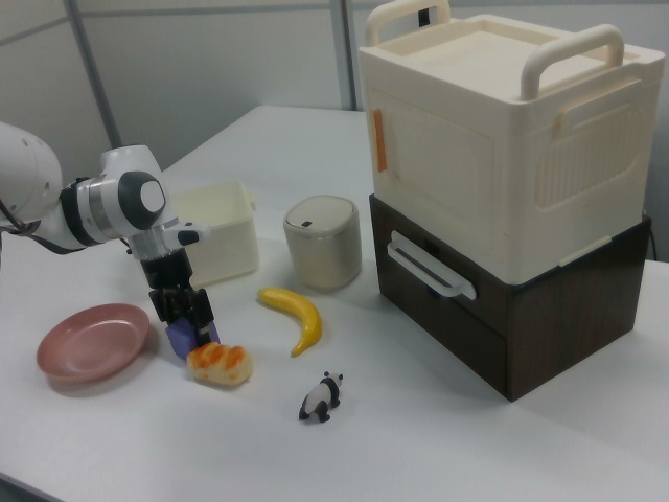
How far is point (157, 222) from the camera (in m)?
1.012
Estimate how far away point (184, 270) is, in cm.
105.3
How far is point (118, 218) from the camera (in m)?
0.909
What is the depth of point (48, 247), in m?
0.939
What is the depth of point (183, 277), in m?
1.050
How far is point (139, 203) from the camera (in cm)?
92.0
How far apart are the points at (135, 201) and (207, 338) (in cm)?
27.7
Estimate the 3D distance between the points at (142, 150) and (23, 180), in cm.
34.4
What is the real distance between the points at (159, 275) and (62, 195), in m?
0.198
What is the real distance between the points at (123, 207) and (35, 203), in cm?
20.7
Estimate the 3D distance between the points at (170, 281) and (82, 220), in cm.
18.4
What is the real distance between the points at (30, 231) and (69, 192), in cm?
8.6
